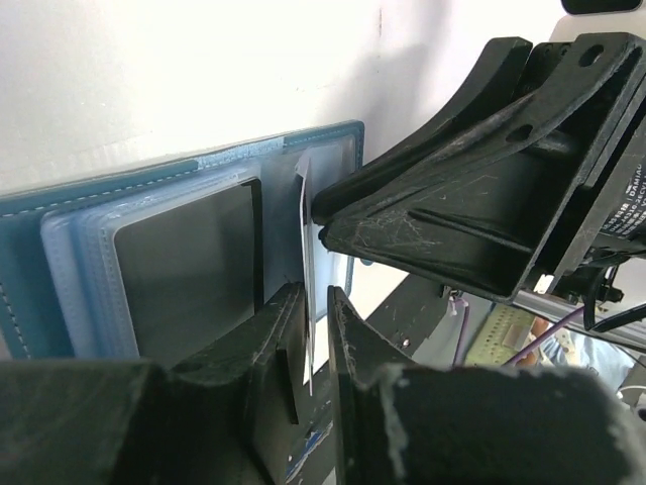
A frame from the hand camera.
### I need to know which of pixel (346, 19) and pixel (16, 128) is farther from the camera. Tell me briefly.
Pixel (346, 19), by depth.

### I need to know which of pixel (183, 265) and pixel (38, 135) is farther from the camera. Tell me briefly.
Pixel (183, 265), by depth.

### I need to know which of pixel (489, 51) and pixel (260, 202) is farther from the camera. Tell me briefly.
Pixel (489, 51), by depth.

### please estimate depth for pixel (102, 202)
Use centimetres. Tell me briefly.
Around 10.2 centimeters.

